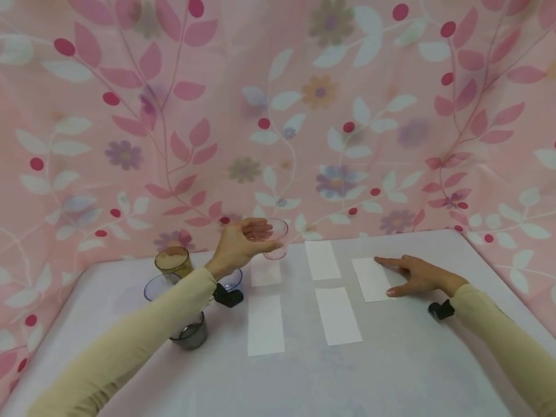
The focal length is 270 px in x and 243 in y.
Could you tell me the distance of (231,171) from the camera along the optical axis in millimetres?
585

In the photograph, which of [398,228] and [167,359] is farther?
[398,228]

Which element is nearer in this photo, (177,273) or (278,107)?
(278,107)

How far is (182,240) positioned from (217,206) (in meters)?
0.14

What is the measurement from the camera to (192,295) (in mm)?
428

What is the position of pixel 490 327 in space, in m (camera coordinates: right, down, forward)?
(0.342, 0.213, 0.415)

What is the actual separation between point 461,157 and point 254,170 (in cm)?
47.6

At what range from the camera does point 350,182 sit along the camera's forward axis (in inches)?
24.79

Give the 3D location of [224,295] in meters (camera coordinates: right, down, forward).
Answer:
(-0.092, 0.168, 0.478)

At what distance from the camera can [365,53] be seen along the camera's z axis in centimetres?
46.0

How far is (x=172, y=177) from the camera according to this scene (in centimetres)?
54.5

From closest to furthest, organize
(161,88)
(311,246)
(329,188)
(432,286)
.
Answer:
(161,88) → (432,286) → (329,188) → (311,246)

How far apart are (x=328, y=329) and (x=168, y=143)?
19.68 inches

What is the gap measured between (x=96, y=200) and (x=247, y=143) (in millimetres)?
358

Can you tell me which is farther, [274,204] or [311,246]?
[311,246]

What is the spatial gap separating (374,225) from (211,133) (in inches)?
19.06

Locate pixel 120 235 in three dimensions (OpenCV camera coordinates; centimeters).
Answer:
(-37.4, 7.1, 66.8)

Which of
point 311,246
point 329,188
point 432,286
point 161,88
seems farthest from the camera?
point 311,246

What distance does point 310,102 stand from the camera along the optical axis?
20.36 inches

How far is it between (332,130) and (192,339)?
526 mm

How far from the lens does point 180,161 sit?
522mm

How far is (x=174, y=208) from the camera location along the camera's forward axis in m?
0.62

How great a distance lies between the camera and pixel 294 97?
19.94 inches
